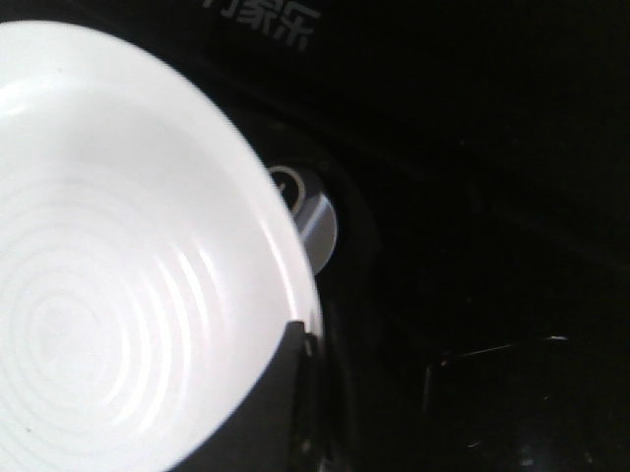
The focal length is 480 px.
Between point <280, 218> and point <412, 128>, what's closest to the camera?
point <280, 218>
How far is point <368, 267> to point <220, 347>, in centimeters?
6.6 cm
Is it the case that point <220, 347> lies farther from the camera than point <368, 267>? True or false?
false
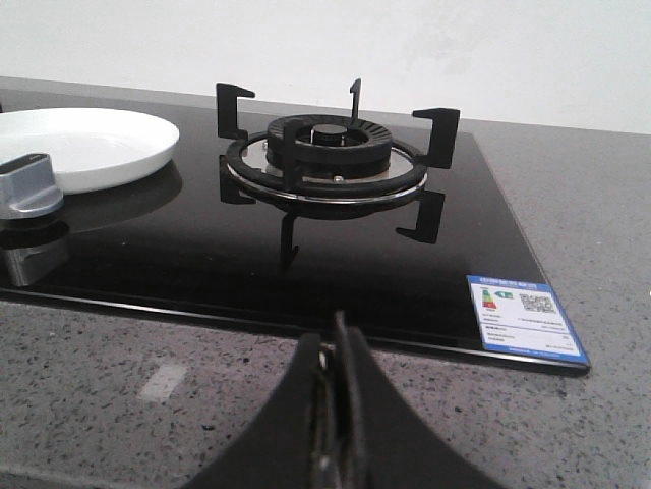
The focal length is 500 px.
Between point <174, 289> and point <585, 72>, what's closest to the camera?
point <174, 289>
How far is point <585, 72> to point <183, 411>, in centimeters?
65.9 cm
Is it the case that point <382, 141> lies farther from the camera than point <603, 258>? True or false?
true
